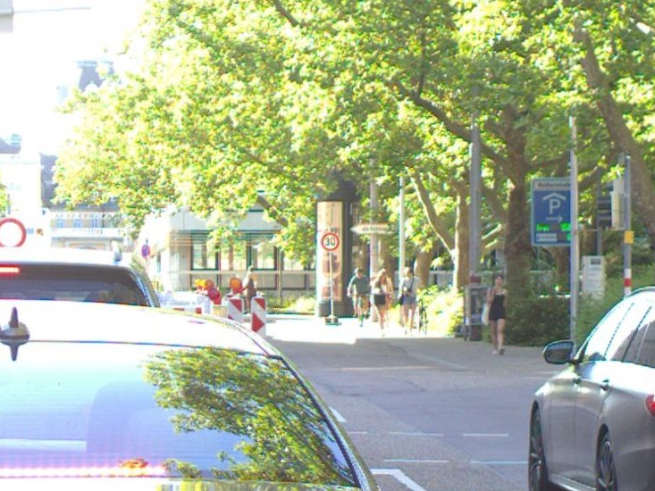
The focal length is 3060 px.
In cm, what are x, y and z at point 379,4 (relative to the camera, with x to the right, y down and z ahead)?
(111, -521, 6666)

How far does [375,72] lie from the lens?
260ft

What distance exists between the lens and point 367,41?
6749 centimetres

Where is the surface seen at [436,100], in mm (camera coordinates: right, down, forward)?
(2578, -3408, 72977)

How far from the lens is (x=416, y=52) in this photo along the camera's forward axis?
70.2 meters

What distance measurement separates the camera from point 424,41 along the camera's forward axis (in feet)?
218

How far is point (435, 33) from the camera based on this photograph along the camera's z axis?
66.0 metres

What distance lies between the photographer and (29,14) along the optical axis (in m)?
47.9

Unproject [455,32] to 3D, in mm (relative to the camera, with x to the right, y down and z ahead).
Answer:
(2750, -4562, 66568)

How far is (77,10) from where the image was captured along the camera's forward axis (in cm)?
4785

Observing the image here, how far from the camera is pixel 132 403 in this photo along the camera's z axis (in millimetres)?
7555

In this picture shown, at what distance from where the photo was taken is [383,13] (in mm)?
71338
